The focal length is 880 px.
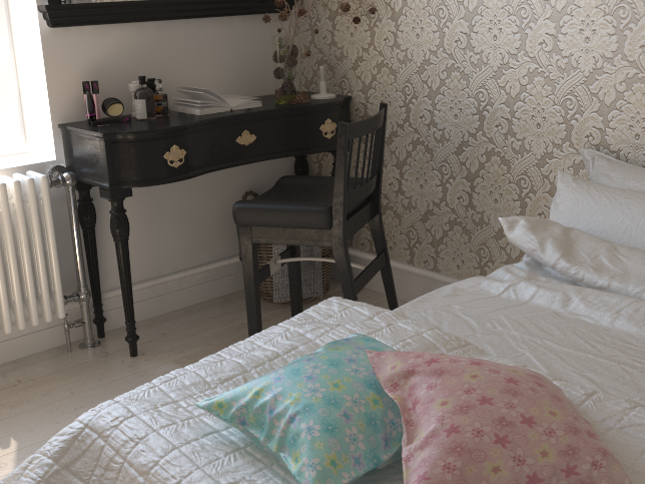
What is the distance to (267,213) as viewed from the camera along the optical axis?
2.88 m

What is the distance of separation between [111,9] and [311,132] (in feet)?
2.84

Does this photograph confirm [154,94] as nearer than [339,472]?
No

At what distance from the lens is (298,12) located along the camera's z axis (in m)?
3.47

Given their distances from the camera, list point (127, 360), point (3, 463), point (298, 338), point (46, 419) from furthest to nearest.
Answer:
point (127, 360), point (46, 419), point (3, 463), point (298, 338)

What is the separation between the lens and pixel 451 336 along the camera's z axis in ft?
6.09

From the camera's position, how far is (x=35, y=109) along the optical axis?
10.8ft

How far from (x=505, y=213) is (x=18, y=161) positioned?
176 centimetres

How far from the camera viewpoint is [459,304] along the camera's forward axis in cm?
221

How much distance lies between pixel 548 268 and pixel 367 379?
107 centimetres

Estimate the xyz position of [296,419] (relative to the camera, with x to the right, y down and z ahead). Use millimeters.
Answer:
(-40, 283, 1435)

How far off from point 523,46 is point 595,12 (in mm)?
298

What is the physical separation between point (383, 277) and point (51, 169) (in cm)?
126

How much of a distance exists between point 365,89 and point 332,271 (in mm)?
861

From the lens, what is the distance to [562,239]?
7.64 ft

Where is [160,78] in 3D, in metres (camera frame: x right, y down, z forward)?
(-0.63, -0.64, 3.45)

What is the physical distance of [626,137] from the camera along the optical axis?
2.67m

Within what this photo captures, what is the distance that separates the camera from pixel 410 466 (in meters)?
1.29

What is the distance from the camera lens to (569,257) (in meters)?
2.29

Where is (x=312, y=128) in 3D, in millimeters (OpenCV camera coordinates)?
(-37, -442, 3433)

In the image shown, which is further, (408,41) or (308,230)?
(408,41)

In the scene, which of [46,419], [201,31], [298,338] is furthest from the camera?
[201,31]
